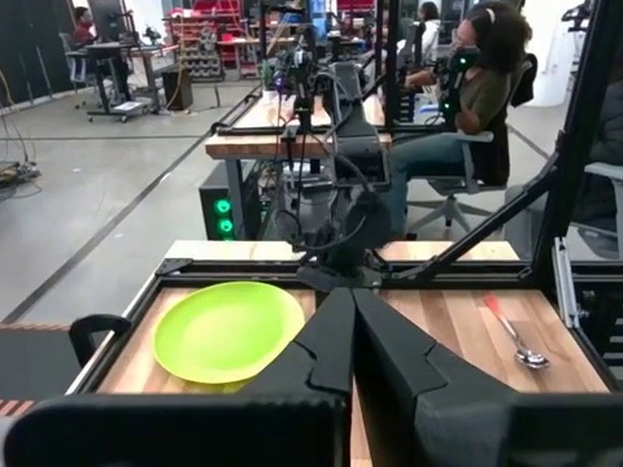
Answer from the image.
> Check whether the distance from the camera to the spoon at <515, 337> is below 400 millimeters.
no
> Depth of the plate at <229, 331> from the viewer? Report lengths in mm.
about 724 millimeters
> Is the spot at <438, 324> set back farther from the camera than the spot at <465, 183>?
no
> Seen from the camera, which is farther off, the spot at <11, 289> or the spot at <435, 306>?
the spot at <11, 289>
> in the picture how much farther away the spot at <205, 64> is than the spot at <21, 369>
Report lengths in mm.
about 4059 millimeters
